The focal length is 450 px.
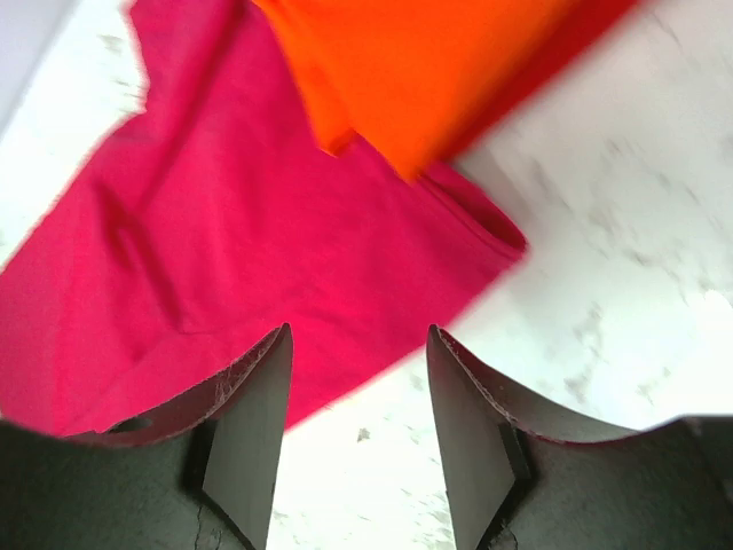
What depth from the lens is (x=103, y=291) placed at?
0.373 m

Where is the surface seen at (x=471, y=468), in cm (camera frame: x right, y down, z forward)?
(2.2, 3.9, 9.1)

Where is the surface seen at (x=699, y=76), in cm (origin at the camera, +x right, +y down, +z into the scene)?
(13.0, -7.7, 17.2)

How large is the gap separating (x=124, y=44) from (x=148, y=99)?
0.264 feet

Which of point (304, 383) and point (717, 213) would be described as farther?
point (304, 383)

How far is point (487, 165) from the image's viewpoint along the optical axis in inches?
8.56

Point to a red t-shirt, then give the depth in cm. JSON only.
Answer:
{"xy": [538, 68], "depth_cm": 16.7}

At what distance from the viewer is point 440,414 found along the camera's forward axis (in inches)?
4.95

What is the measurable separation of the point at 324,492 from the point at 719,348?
0.724ft

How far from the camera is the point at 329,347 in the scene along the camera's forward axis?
10.49 inches

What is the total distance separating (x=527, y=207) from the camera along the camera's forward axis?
208 mm

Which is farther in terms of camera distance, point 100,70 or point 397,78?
point 100,70

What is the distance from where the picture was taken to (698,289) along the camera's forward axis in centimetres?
17.3

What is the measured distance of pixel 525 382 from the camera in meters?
0.210

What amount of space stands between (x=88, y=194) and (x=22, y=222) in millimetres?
231

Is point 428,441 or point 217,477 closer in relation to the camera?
point 217,477

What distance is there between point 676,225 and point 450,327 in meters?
0.106

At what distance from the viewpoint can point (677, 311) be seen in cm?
17.7
